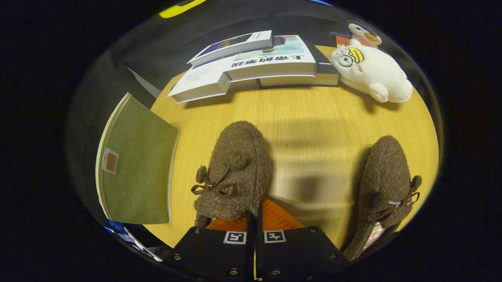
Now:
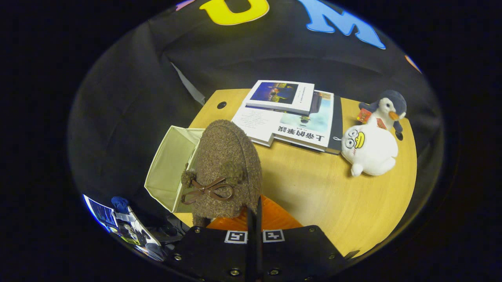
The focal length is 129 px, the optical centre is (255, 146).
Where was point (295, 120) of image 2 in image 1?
[255, 53]
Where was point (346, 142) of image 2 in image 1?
[339, 61]
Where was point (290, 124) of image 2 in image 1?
[248, 57]
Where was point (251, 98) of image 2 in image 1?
[198, 56]
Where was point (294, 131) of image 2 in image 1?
[255, 60]
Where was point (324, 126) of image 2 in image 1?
[299, 50]
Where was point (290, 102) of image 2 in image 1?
[243, 41]
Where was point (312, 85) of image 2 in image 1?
[269, 31]
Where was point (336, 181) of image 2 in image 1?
[357, 121]
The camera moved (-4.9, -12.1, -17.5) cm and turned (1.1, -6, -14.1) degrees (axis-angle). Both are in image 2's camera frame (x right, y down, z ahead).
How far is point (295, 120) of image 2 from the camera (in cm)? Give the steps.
Same point in image 1: (255, 53)
Lens distortion: too large to triangulate
Depth ≈ 38.1 cm
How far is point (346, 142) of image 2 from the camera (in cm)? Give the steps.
Same point in image 1: (339, 61)
Lens distortion: too large to triangulate
Depth ≈ 30.6 cm
